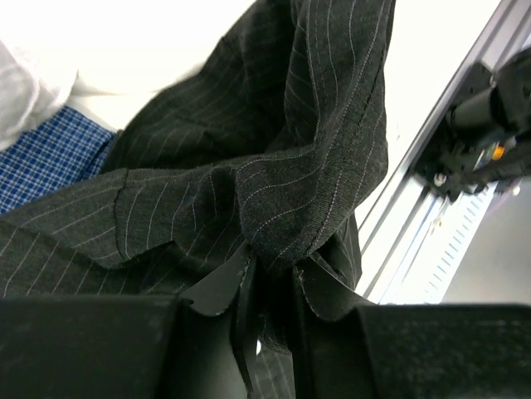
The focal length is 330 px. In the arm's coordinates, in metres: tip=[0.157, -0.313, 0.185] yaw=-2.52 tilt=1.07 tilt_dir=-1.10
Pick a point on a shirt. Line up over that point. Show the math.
Shirt: pixel (250, 166)
Where the gripper would land: (271, 241)
Gap right in the picture ≈ -0.017 m
Gap up in the picture ≈ 0.026 m
Picture right, in the arm's axes = (cos(yaw), sin(yaw)) = (cos(-2.52), sin(-2.52)) = (-0.813, -0.582)
Picture up, in the arm's axes = (-sin(yaw), cos(yaw)) = (0.582, -0.813)
Move = gap right · picture right + gap up · picture up = -0.017 · (-0.813, -0.582) + 0.026 · (0.582, -0.813) = (0.029, -0.011) m
Target = tip + move = (0.157, -0.313) + (0.029, -0.011) = (0.186, -0.324) m
Length of the move = √(0.029² + (-0.011)²) = 0.031 m
Lined up before moving (within 0.02 m)? 0.031 ≥ 0.02, so no
